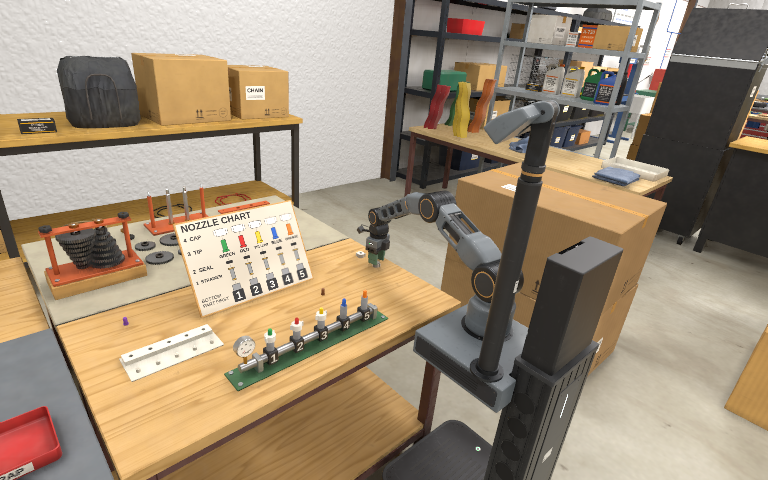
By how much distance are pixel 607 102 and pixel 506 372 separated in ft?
12.548

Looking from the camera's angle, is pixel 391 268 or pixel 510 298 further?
pixel 391 268

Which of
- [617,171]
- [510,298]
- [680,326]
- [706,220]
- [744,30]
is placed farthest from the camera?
[706,220]

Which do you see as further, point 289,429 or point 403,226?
point 403,226

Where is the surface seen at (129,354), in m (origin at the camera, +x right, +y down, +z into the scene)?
(-0.698, 0.314, 1.228)

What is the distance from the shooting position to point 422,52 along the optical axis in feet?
17.787

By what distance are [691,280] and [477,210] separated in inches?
100.64

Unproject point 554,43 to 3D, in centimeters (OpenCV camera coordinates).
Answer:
(168.5, -194.2, 442.3)

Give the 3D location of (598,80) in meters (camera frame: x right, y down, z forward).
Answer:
(2.073, -1.541, 4.325)

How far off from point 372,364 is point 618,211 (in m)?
1.536

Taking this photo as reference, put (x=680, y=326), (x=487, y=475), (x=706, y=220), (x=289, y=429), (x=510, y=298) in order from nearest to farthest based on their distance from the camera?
(x=510, y=298) → (x=487, y=475) → (x=289, y=429) → (x=680, y=326) → (x=706, y=220)

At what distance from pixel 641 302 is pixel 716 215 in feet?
5.123

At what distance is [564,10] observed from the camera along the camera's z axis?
283.02 inches

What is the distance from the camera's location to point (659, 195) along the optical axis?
381.0cm

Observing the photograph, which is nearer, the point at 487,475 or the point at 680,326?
the point at 487,475

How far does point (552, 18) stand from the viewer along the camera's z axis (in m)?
4.339

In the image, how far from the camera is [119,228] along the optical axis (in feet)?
6.410

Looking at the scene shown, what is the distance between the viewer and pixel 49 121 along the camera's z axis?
2602 millimetres

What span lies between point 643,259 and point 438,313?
160.4 cm

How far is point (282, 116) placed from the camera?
141.35 inches

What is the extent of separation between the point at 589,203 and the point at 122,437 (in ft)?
7.232

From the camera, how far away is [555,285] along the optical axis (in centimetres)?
104.5

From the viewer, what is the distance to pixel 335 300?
1.583 m
